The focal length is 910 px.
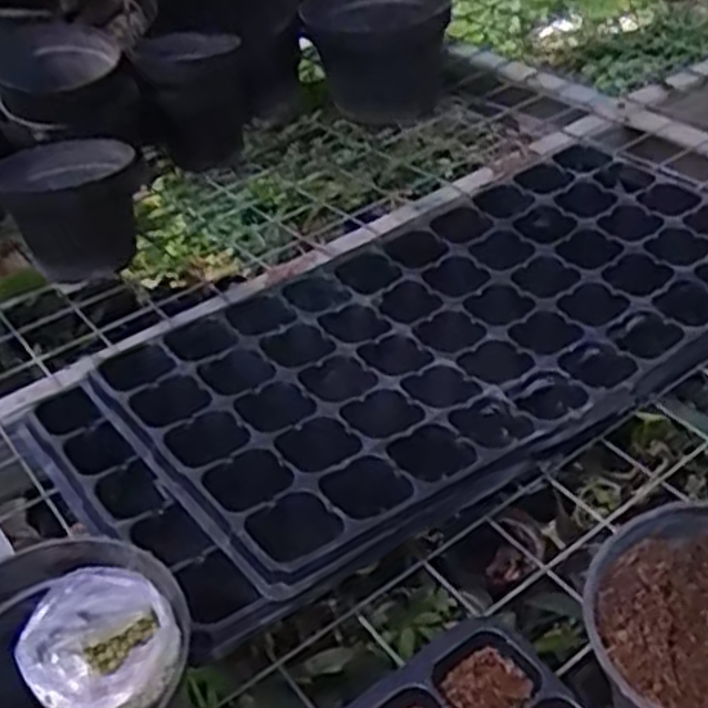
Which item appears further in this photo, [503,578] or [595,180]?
[503,578]

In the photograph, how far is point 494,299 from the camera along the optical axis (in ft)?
2.387

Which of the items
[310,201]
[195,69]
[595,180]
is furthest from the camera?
[310,201]

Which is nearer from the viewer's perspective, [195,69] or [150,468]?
[150,468]

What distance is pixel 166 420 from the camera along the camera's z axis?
2.032 ft

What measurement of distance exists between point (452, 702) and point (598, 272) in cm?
39.2

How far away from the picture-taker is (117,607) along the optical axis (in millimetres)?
424

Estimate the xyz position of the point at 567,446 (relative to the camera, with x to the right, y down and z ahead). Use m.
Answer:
(0.144, 0.062, 0.602)

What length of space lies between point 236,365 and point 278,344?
3.7cm

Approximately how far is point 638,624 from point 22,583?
0.307m

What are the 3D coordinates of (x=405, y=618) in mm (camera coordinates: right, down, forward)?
(36, 186, 636)

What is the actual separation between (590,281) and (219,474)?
1.141ft

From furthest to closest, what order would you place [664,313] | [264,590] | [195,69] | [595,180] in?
[195,69] > [595,180] > [664,313] > [264,590]

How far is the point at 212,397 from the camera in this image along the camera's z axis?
2.065 ft

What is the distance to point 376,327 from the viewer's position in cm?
70.2

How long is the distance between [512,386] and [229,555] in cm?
23.6

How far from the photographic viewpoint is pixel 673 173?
2.975 feet

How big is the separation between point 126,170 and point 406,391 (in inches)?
16.25

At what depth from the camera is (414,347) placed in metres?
0.681

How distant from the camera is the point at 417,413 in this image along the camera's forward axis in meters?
0.611

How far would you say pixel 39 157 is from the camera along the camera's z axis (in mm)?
902

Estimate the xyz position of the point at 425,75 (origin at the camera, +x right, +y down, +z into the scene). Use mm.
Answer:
(91, -355, 1163)

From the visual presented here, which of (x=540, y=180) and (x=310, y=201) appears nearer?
(x=540, y=180)
